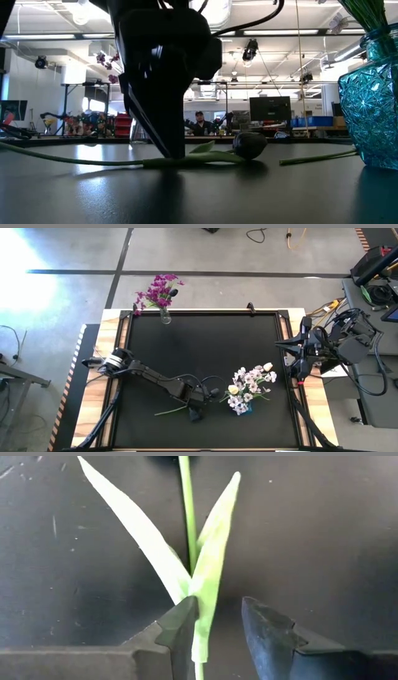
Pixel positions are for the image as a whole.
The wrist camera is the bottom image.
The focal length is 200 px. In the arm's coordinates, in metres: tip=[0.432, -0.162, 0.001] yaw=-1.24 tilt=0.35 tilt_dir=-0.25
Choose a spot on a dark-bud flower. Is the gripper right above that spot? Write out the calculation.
Dark-bud flower: at (190, 524)
Going straight down, the gripper lands at: (219, 605)
Offset right in the picture ≈ -0.016 m
Offset up in the picture ≈ 0.042 m
Picture right, in the arm's axes = (cos(yaw), sin(yaw)) = (cos(-1.24), sin(-1.24)) = (0.325, -0.946)
Picture up, in the arm's axes = (-sin(yaw), cos(yaw)) = (0.946, 0.325)
Move = offset right * picture right + offset up * picture up = -0.016 * (0.325, -0.946) + 0.042 * (0.946, 0.325) = (0.035, 0.029) m
Goal = tip + move = (0.432, -0.162) + (0.035, 0.029) = (0.467, -0.133) m
Distance to move = sqrt(0.035^2 + 0.029^2) = 0.045 m
Lined up (within 0.02 m)? 0.045 >= 0.02, so no
